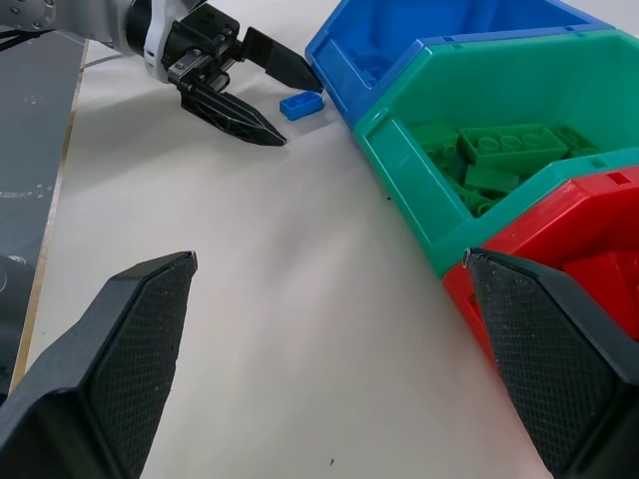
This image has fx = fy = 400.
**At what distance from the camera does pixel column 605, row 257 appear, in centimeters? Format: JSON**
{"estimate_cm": 15.2}

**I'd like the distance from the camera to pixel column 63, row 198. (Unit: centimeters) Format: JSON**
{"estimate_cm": 24.4}

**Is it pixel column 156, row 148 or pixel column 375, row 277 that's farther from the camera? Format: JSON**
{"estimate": "pixel column 156, row 148"}

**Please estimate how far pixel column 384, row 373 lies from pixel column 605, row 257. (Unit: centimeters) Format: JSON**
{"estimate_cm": 10.0}

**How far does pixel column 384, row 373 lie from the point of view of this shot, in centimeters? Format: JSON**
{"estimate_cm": 17.4}

